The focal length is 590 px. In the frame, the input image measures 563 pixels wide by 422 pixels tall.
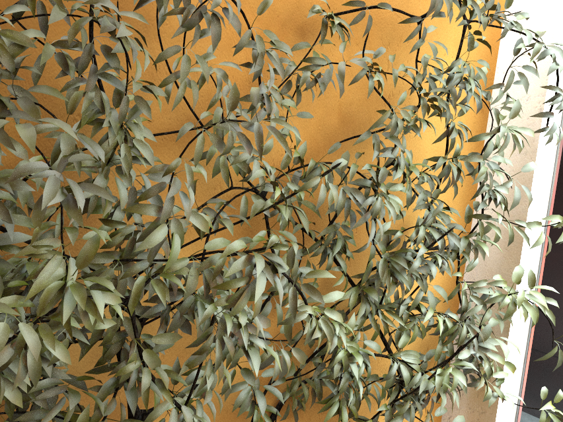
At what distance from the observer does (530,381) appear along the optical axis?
5.52m

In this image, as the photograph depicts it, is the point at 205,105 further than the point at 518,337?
No

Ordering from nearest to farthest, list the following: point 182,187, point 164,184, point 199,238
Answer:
point 164,184, point 199,238, point 182,187

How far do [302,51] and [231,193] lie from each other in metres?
0.52

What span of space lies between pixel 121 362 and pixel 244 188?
1.81ft

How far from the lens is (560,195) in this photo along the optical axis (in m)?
5.48

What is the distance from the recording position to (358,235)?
205cm

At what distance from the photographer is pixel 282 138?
3.96ft

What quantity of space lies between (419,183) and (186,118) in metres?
0.78

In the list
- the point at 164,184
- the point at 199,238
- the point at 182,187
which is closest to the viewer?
the point at 164,184

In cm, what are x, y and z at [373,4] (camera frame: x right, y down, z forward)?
(31, -71, 200)

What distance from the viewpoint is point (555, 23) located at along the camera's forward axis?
84.4 inches

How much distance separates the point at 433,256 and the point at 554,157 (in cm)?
76

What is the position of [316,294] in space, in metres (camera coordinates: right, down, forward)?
(0.08, 0.19, 1.33)

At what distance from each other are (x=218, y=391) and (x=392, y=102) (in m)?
1.15

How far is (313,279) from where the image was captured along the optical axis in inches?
77.6

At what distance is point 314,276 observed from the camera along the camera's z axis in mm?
1350

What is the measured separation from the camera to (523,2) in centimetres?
227

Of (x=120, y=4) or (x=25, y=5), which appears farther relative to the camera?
(x=120, y=4)

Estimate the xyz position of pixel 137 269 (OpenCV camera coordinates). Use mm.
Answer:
(-311, 126, 1278)

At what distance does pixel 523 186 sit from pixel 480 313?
57 centimetres

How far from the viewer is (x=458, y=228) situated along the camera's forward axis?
189cm

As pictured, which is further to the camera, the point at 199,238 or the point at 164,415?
the point at 164,415
